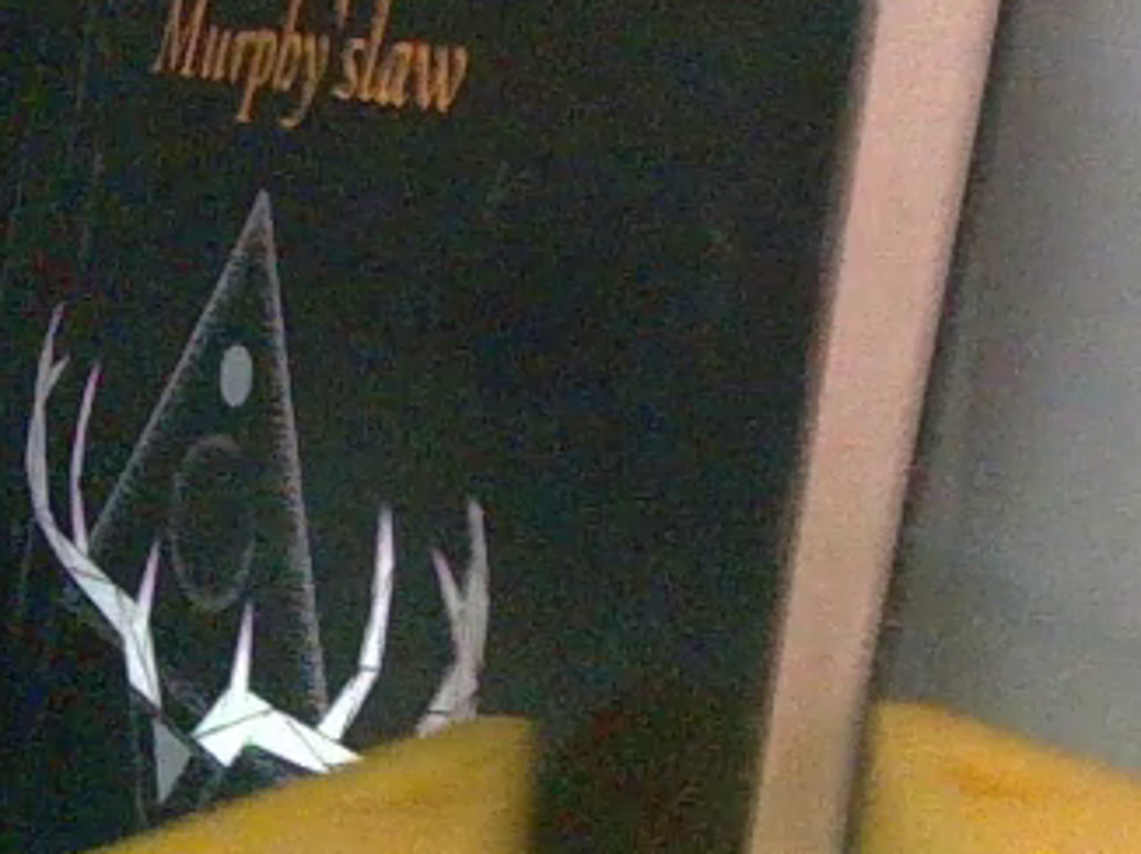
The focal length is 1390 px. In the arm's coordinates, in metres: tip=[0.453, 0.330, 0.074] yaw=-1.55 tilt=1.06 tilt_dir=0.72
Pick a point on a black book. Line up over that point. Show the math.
Black book: pixel (425, 124)
Going straight down, the gripper lands at: (694, 787)
Error right in the picture ≈ -0.017 m
Error up in the picture ≈ 0.049 m
Picture right, in the arm's axes = (cos(yaw), sin(yaw)) = (cos(-1.55), sin(-1.55)) = (0.021, -1.000)
Picture up, in the arm's axes = (-sin(yaw), cos(yaw)) = (1.000, 0.021)
Move = error right · picture right + error up · picture up = -0.017 · (0.021, -1.000) + 0.049 · (1.000, 0.021) = (0.049, 0.018) m
Goal = tip + move = (0.453, 0.330) + (0.049, 0.018) = (0.502, 0.348) m
Length of the move = √(0.049² + 0.018²) = 0.052 m
Lined up before moving (within 0.02 m)? 0.052 ≥ 0.02, so no
